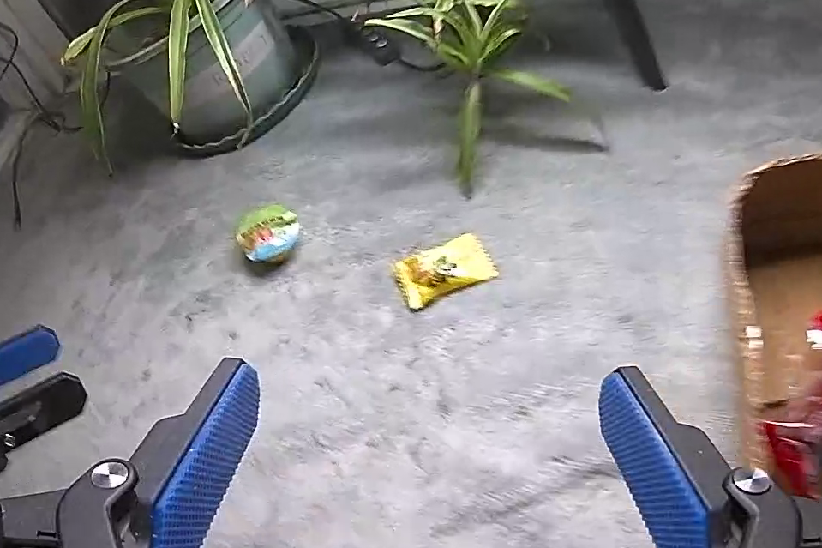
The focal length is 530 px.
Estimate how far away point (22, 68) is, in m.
0.608
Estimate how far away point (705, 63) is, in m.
0.307
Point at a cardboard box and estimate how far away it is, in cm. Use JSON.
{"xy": [807, 216], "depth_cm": 19.9}
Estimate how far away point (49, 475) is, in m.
0.284
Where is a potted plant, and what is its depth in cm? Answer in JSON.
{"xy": [217, 42], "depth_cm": 27.3}
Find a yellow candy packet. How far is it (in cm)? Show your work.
Position in the image: (460, 262)
Edges: (399, 289), (485, 252)
Size in the image = √((485 − 399)² + (289 − 252)²) = 94 px
Real size ≈ 5.0 cm
Distance from the camera = focal length × real size / size in the image = 530 × 5.0 / 94 = 28.2 cm
